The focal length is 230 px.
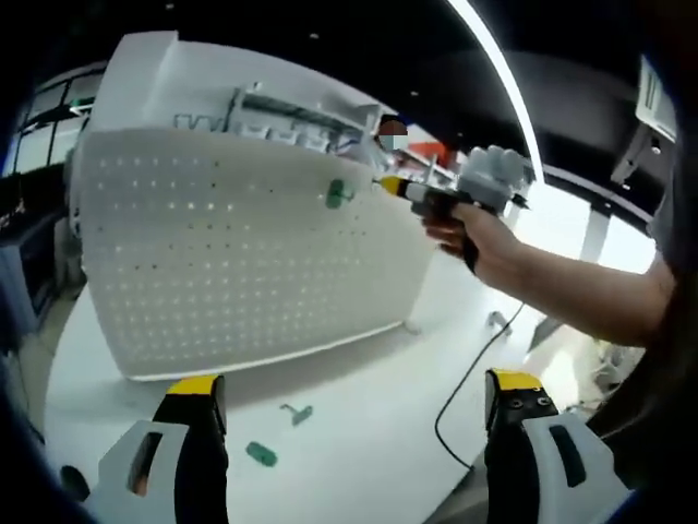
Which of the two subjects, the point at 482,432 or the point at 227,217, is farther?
the point at 482,432

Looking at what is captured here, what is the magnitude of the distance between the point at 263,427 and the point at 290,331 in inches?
7.20

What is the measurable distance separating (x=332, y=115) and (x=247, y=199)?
7.980 ft

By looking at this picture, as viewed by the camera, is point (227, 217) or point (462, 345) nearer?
point (227, 217)

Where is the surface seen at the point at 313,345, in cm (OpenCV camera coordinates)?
(-7.8, 16.2, 45.5)

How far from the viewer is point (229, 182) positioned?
24.0 centimetres

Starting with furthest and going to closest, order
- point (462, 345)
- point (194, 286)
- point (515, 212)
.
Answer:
point (515, 212), point (462, 345), point (194, 286)

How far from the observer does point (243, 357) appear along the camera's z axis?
0.358m

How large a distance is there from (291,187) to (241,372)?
0.323 meters

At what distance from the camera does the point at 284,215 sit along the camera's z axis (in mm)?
306

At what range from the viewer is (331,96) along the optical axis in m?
2.457

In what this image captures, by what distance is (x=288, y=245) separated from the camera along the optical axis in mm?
330

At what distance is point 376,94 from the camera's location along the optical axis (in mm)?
2686

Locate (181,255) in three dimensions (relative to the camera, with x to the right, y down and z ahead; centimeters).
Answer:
(-21.4, -1.4, 23.5)

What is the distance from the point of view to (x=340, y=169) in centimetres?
32.8

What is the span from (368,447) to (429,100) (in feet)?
12.162

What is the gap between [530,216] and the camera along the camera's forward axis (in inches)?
159.37

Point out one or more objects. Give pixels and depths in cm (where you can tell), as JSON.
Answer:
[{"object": "black cable", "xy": [459, 386]}, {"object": "tall white pegboard", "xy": [240, 262], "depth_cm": 29.3}, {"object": "white table", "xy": [371, 437], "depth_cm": 29.3}]
